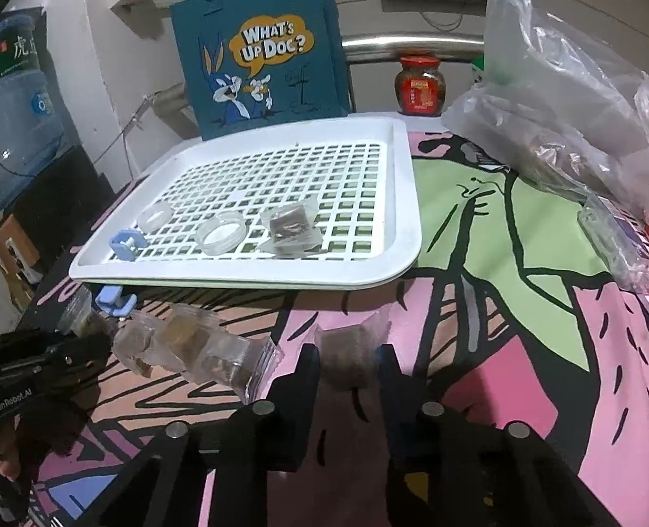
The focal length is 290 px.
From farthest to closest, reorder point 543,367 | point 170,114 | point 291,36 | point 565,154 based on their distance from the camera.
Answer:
point 170,114 → point 291,36 → point 565,154 → point 543,367

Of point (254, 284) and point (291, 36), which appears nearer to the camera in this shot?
point (254, 284)

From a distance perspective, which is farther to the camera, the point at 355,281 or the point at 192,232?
the point at 192,232

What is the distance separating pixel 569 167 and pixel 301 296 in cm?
25.4

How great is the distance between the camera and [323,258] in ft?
0.59

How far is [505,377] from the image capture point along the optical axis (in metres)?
0.11

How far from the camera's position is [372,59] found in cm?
41.1

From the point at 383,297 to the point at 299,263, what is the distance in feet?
0.18

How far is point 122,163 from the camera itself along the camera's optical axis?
48.7cm

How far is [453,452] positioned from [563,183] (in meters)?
0.26

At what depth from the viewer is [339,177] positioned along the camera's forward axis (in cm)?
25.5

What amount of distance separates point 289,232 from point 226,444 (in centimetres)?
13.4

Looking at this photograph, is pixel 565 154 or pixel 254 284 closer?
pixel 254 284

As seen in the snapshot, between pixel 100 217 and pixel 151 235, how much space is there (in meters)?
0.23

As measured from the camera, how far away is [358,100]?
19.17 inches

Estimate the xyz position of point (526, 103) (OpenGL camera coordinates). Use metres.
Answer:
(0.203, 0.171, -0.212)

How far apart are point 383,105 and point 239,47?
28.4cm

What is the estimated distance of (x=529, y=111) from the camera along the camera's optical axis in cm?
21.1

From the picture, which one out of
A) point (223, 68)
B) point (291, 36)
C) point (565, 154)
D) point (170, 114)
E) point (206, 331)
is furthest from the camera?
point (170, 114)

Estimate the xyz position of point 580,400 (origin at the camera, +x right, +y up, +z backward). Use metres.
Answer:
(0.125, -0.066, -0.089)

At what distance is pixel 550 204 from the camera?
19.4 centimetres

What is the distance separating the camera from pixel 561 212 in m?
0.18

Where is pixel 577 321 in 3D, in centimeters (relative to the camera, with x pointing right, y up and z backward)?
(14.7, -3.2, -11.8)
